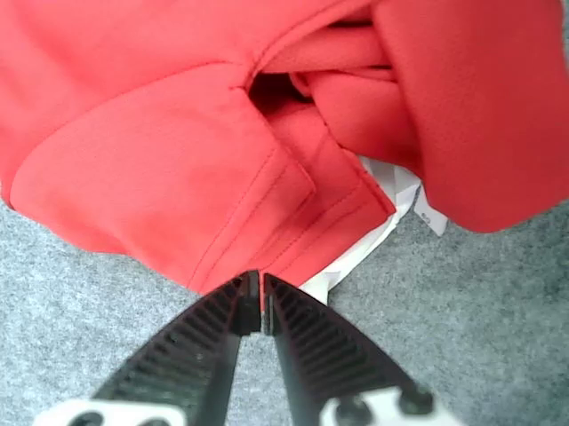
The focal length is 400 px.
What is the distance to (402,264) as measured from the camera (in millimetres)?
203

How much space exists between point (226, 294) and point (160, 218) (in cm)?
5.2

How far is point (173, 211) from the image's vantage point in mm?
149

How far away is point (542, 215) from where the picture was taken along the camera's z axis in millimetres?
193

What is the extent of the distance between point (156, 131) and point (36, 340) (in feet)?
0.570

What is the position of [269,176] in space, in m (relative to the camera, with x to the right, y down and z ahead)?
(-0.004, -0.012, 0.124)

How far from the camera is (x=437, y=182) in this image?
0.380ft

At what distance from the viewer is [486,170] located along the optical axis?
112 millimetres

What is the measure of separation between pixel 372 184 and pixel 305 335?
55mm

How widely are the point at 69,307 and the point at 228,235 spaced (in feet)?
0.418

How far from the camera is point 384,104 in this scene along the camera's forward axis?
0.370 feet

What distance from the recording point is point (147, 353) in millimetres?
89

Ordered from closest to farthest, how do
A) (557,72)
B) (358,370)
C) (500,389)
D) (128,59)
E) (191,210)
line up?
(358,370)
(557,72)
(128,59)
(191,210)
(500,389)

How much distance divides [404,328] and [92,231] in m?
0.161

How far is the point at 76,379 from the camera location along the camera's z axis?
0.774 ft

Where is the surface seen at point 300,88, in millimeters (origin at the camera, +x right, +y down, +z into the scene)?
(6, -40, 129)

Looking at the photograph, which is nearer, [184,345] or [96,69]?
[184,345]

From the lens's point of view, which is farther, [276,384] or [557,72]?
[276,384]

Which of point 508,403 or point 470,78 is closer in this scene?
point 470,78

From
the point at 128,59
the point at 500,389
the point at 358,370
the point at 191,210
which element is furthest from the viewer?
the point at 500,389

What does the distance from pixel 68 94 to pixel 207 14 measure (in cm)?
6.1

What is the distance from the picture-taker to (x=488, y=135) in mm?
107

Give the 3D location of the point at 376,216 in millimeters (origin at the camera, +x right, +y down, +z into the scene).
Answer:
(31, 1, 133)
